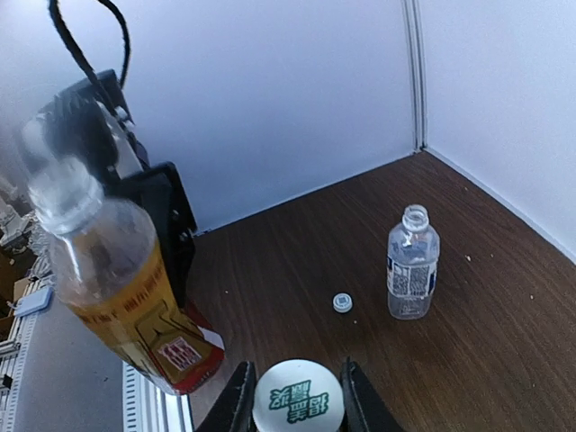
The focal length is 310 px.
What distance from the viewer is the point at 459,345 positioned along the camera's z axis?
1.218 ft

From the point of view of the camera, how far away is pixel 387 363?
0.383m

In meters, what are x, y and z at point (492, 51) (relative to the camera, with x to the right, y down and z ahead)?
(0.399, -0.323, 0.457)

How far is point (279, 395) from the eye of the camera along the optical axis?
0.082 m

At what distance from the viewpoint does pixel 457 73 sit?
0.581 meters

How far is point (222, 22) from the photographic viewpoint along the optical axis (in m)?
0.521

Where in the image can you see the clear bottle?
(412, 268)

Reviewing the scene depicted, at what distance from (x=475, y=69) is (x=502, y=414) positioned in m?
0.635

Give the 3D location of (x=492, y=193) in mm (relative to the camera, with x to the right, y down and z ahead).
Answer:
(457, -48, 594)

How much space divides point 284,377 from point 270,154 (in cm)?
66.0

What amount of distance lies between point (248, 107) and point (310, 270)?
1.214ft

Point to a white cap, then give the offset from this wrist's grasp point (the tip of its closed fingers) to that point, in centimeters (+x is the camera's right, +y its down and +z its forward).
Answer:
[297, 398], offset (0.0, 0.1, -1.1)

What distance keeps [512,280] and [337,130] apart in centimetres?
52.5

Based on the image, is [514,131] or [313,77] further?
[313,77]

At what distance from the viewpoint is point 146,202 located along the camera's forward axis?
0.179 metres

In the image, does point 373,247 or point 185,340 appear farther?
point 373,247

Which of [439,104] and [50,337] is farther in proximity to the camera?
[439,104]

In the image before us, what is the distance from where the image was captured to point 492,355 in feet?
1.118

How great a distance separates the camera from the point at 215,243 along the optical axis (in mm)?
670
